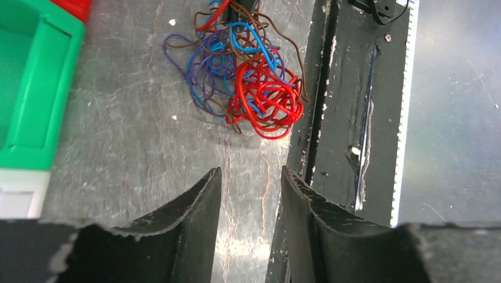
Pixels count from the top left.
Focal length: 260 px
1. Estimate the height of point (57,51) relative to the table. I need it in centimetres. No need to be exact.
Relative to the table, the height of point (57,51) is 4 cm.
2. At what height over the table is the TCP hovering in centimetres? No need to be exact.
The tool tip's height over the table is 11 cm.
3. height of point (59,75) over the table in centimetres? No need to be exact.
Point (59,75) is 4 cm above the table.
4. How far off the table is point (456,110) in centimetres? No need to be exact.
Measured up from the table, point (456,110) is at 0 cm.
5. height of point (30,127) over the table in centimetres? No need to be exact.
Measured up from the table, point (30,127) is at 4 cm.
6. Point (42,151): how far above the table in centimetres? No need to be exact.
Point (42,151) is 4 cm above the table.
